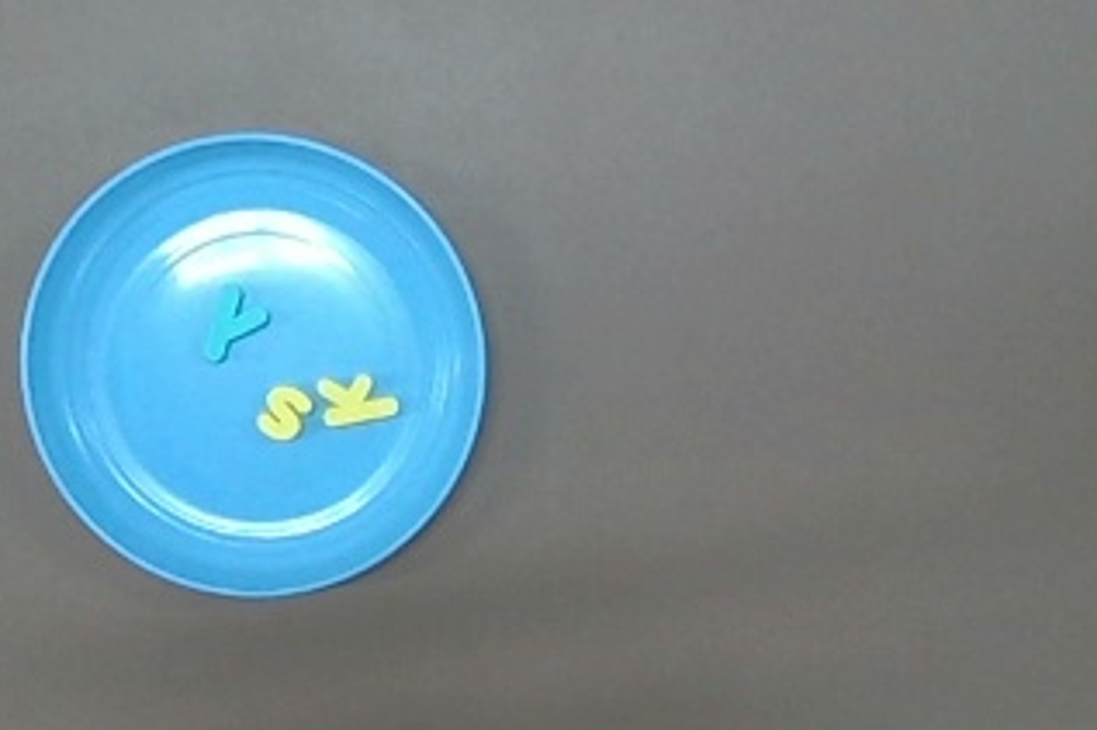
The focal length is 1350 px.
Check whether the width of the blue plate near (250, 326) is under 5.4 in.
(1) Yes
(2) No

2

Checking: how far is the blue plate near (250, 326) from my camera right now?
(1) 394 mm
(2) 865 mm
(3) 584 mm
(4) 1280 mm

3

